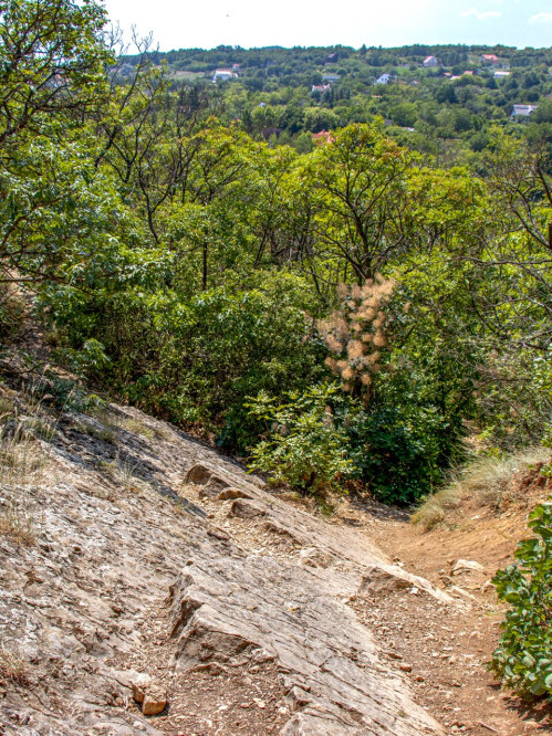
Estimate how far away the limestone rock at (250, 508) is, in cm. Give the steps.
Edge pixels: (230, 508), (267, 509)
Real size: about 33.3 cm
Size in the image = sqrt((267 - 230)^2 + (509 - 508)^2) = 37 px
Focal length: about 660 px
Depth = focal length * real size / size in the image = 660 * 33.3 / 37 = 594.0 cm
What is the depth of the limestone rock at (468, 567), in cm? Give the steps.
Edge pixels: (451, 569), (484, 568)
Real size: about 29.5 cm
Size in the image = sqrt((484 - 451)^2 + (569 - 568)^2) = 33 px
Depth = focal length * real size / size in the image = 660 * 29.5 / 33 = 590.0 cm
